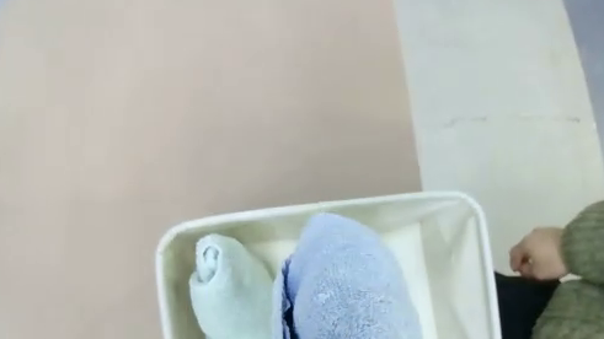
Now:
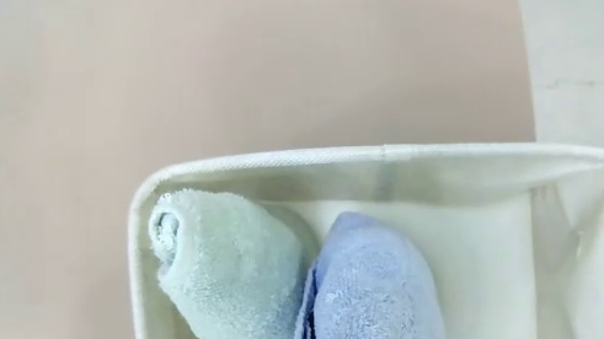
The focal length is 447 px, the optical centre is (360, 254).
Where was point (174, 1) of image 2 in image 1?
[146, 90]
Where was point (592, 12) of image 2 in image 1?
[484, 53]
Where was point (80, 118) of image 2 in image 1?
[74, 185]
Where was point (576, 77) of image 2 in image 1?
[471, 115]
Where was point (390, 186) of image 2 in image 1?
hidden
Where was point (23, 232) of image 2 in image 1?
[28, 280]
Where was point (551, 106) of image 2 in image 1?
[450, 142]
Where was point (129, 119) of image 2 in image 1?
[118, 186]
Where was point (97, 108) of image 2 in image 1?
[89, 177]
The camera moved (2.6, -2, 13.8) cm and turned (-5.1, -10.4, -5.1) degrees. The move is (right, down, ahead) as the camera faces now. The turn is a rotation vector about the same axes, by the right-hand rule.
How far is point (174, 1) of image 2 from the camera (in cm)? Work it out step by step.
In image 1: (146, 90)
Lens distortion: too large to triangulate
Depth by eye ≈ 34.5 cm
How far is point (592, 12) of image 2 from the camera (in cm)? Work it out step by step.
In image 1: (484, 53)
Lens distortion: too large to triangulate
Depth by eye ≈ 117.7 cm
